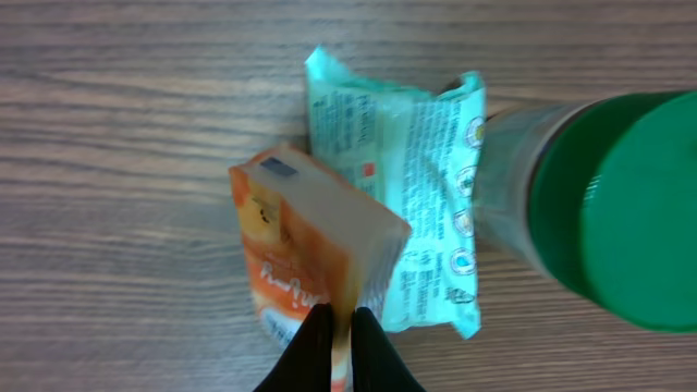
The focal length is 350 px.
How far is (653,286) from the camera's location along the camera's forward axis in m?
0.093

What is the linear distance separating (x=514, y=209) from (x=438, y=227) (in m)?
0.035

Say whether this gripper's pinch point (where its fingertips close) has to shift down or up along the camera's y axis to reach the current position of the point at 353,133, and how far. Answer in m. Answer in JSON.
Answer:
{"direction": "up", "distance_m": 0.059}

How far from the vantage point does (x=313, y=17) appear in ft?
0.494

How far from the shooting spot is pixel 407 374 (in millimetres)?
60

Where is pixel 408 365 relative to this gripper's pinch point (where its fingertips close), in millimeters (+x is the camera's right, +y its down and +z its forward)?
(33, 54, 89)

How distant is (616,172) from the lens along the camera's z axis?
0.287 feet

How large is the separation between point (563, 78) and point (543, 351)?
0.143 meters

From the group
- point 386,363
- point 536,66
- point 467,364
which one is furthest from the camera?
point 467,364

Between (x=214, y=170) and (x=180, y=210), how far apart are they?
2.4 centimetres

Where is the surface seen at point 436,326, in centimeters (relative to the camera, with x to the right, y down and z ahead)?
(4.7, 6.8, 18.1)

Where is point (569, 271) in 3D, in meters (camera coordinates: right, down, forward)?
(0.063, 0.022, 0.099)

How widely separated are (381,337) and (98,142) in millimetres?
146

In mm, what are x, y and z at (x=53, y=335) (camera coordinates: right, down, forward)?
(-135, 66, 162)

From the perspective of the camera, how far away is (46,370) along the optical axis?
0.540 ft

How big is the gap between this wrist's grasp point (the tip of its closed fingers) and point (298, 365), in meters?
0.034

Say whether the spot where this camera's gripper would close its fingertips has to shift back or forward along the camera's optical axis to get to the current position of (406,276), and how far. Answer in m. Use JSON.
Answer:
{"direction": "forward", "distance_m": 0.059}

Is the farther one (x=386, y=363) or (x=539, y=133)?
(x=539, y=133)

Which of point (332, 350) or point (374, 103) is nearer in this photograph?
point (332, 350)

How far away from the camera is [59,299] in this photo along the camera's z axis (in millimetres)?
160

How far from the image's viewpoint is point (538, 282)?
18.3 centimetres

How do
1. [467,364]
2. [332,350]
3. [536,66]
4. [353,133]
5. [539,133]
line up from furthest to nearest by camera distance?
[467,364], [536,66], [353,133], [539,133], [332,350]

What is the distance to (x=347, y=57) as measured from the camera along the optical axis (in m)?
0.155

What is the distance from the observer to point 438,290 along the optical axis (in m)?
0.157

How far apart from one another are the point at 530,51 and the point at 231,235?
0.162 metres

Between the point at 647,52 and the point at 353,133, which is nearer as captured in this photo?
the point at 353,133

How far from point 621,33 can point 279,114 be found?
16.5 centimetres
